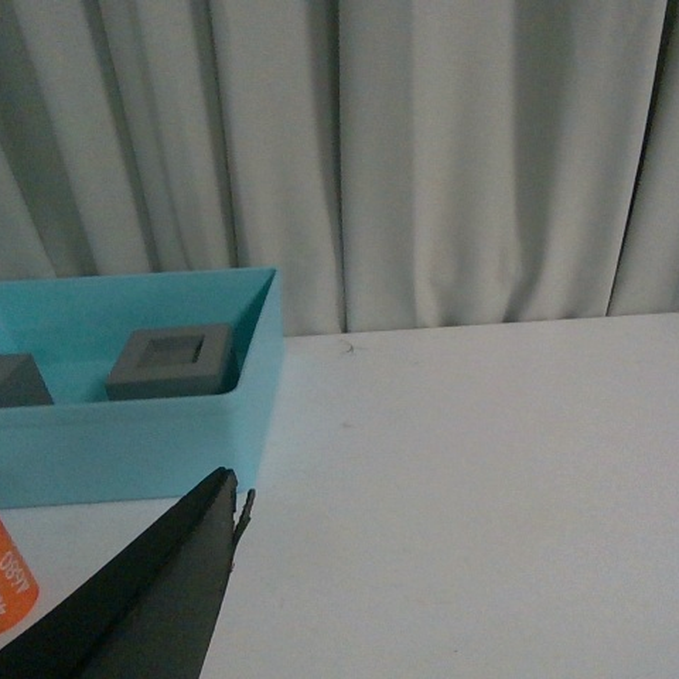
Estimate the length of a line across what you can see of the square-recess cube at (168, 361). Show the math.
True span ≈ 9.6 cm
Endpoints: (113, 366), (232, 357)
Span in pixels = √((232 - 113)² + (366 - 357)²) = 119 px
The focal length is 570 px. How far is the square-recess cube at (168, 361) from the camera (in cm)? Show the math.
Distance = focal length × true span / span in pixels = 570 × 9.6 / 119 = 46.0 cm
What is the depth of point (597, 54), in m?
0.52
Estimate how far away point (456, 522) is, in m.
0.43
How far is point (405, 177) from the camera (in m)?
0.57
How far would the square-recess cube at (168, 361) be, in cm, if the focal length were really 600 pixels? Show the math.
Distance = focal length × true span / span in pixels = 600 × 9.6 / 119 = 48.4 cm
